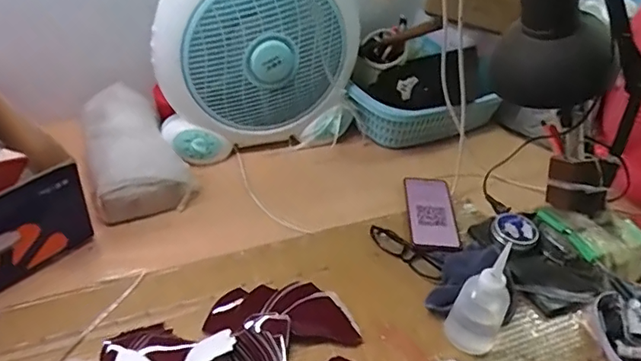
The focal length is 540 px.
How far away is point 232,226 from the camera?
2.986 ft

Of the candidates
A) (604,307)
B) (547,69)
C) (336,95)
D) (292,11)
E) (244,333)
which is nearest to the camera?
(244,333)

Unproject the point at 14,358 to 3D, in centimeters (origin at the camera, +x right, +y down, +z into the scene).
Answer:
(-36.8, 21.4, 64.7)

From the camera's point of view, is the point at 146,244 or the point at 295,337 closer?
the point at 295,337

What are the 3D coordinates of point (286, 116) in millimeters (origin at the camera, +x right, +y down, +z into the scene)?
(-61, -115, 969)

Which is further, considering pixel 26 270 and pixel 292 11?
pixel 292 11

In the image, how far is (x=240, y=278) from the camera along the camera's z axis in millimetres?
749

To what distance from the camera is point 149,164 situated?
95.2 cm

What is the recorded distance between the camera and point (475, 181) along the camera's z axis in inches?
36.85

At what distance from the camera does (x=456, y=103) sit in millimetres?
891

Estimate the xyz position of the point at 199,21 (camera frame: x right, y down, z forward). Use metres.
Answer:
(-0.176, -0.232, 0.785)

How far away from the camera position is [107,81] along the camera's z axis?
1056mm

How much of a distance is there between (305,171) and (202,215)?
0.25 metres

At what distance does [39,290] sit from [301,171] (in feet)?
1.67

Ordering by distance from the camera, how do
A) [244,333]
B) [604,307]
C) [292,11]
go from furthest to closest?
1. [292,11]
2. [604,307]
3. [244,333]

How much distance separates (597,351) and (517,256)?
0.17m

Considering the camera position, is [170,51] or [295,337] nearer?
[295,337]

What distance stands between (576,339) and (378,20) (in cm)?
63.8

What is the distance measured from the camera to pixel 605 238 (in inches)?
31.90

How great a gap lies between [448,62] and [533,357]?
0.45 meters

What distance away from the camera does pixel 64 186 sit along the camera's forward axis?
72.4cm

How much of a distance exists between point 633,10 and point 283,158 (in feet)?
2.40

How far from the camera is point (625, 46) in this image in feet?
2.38
